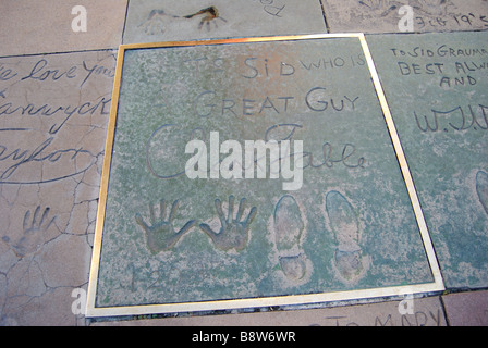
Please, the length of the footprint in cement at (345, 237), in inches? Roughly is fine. about 12 in
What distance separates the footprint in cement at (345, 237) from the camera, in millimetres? about 1219 mm
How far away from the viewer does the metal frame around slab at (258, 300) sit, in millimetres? about 1149 mm
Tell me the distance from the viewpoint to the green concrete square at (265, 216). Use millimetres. about 1249 mm
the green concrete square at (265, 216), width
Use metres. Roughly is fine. about 1.04 m
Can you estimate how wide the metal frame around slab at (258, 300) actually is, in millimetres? about 1008 mm
